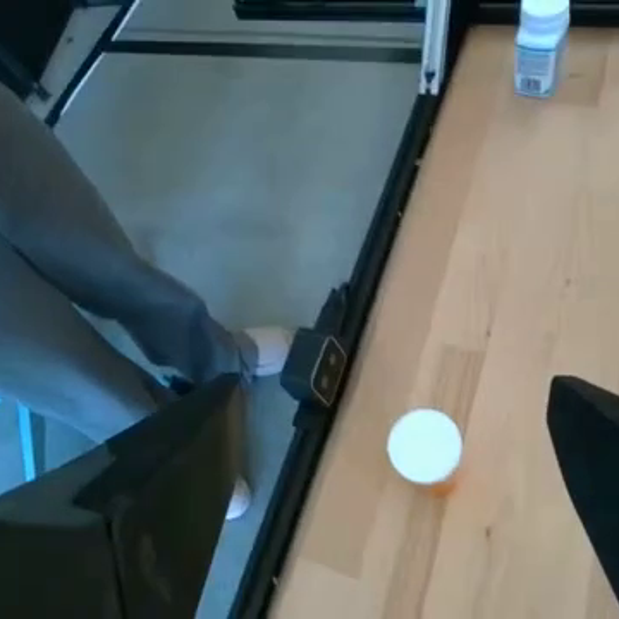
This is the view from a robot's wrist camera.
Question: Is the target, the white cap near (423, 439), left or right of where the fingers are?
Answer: right

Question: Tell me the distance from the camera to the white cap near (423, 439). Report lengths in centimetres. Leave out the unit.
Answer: 34.5

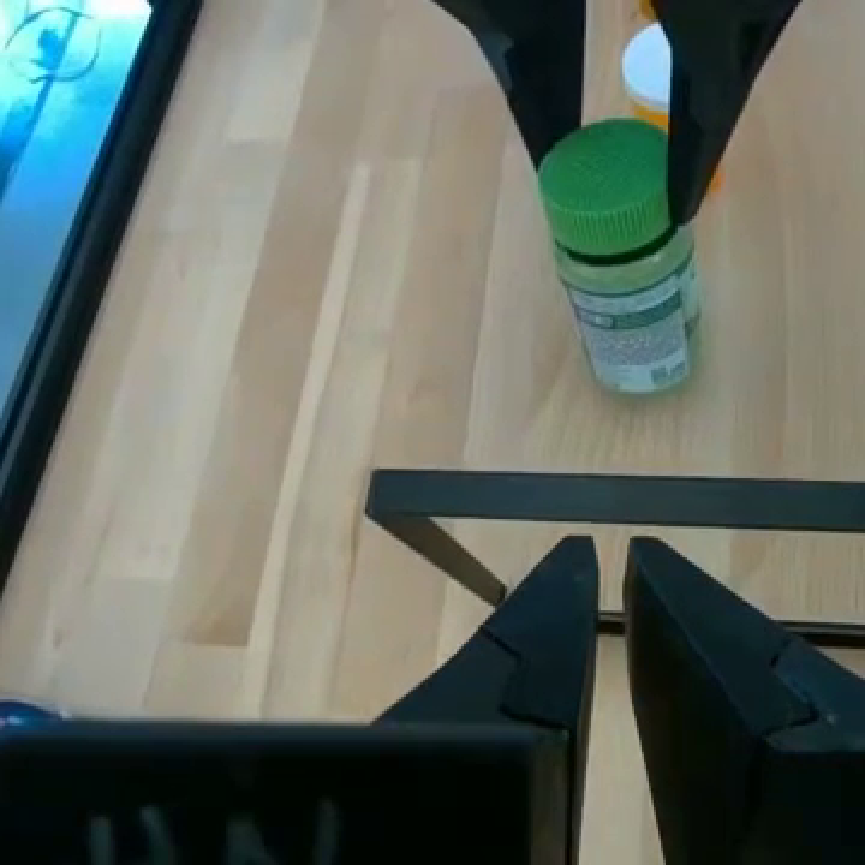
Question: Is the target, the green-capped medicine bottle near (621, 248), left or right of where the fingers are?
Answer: right

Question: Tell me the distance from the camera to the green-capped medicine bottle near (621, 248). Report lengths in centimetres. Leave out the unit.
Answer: 24.2

